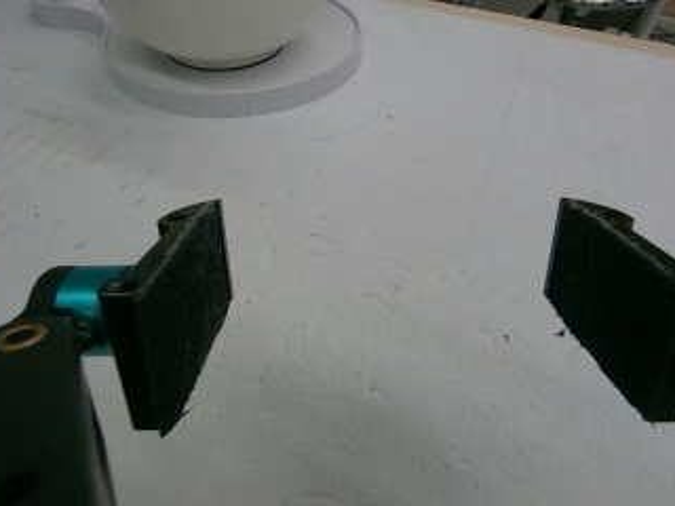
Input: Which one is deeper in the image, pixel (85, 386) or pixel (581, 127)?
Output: Pixel (581, 127).
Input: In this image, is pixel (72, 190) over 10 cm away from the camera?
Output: Yes
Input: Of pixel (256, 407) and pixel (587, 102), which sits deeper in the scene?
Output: It's pixel (587, 102).
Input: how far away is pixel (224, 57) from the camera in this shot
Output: It's 25.7 cm away.
